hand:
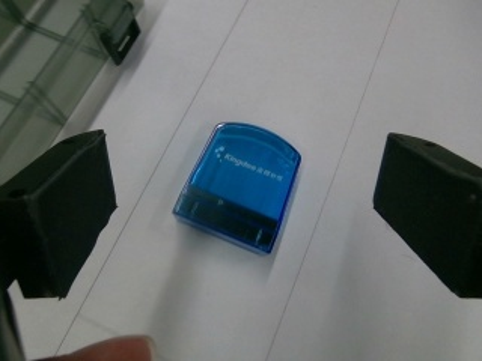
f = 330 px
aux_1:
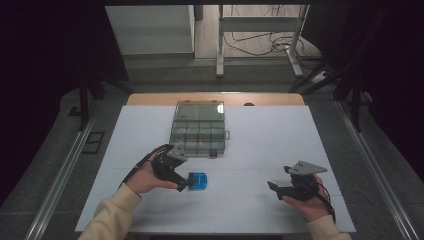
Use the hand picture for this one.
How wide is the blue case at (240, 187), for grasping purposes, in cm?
About 4.9 centimeters.
